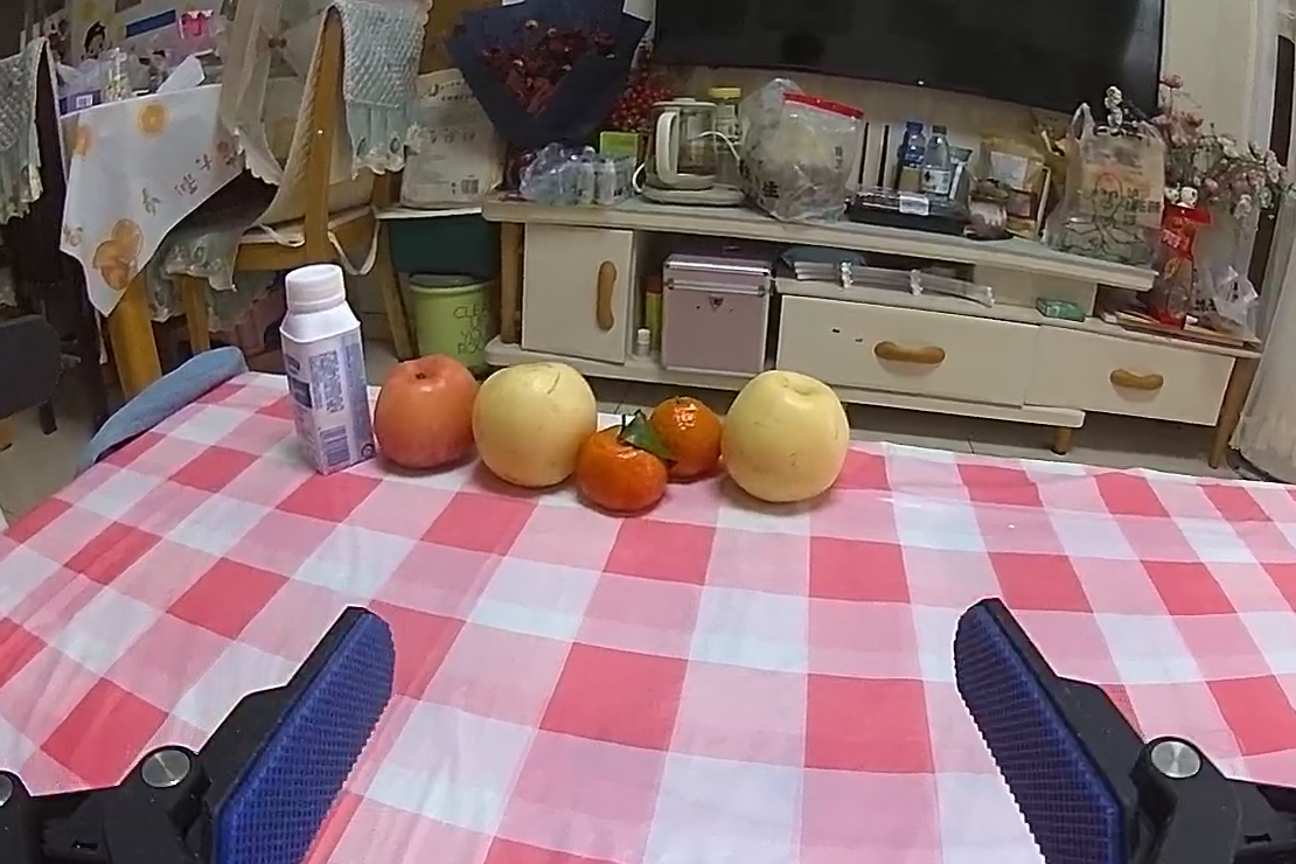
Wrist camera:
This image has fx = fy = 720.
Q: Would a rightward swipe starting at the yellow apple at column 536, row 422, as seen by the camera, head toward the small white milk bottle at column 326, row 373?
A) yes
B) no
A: B) no
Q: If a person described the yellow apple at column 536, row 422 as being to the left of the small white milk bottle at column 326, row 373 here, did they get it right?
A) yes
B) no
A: B) no
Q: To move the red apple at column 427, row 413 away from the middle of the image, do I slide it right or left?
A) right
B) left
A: B) left
